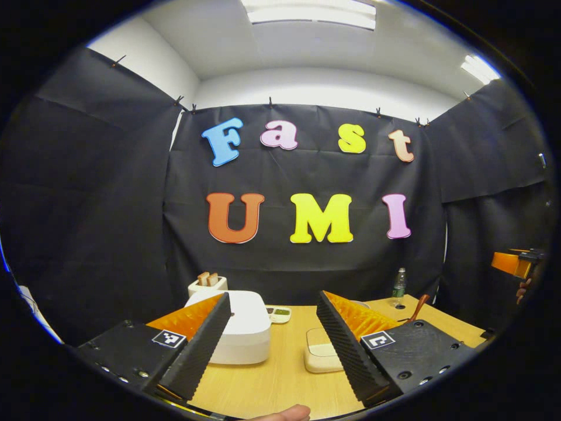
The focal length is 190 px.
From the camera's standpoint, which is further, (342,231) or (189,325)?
(342,231)

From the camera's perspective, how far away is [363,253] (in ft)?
3.035

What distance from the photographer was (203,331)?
0.254 ft

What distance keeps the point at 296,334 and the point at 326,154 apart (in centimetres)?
103.8

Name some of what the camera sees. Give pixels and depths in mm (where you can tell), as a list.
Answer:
- toaster (207, 283): 643 mm
- pale lidded rice container (320, 351): 401 mm
- wooden table (282, 380)
- white rice cooker (238, 327): 329 mm
- small tray (279, 314): 684 mm
- plastic bottle (398, 286): 667 mm

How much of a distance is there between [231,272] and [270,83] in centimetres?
155.4

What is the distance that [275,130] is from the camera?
1.050 meters

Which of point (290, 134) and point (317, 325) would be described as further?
point (290, 134)

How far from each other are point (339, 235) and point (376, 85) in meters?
1.558

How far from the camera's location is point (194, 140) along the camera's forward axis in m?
1.021

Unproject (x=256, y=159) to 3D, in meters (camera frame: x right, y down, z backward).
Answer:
(-0.139, -0.329, -1.028)

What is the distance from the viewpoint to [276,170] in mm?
1024

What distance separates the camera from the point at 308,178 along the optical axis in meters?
1.022

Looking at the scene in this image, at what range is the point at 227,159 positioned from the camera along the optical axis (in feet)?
3.345

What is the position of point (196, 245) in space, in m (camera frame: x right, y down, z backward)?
(-0.451, 0.212, -0.907)

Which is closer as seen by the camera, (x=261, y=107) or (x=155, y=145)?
(x=155, y=145)

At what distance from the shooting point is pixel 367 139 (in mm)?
1043

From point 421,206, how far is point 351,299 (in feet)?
2.583
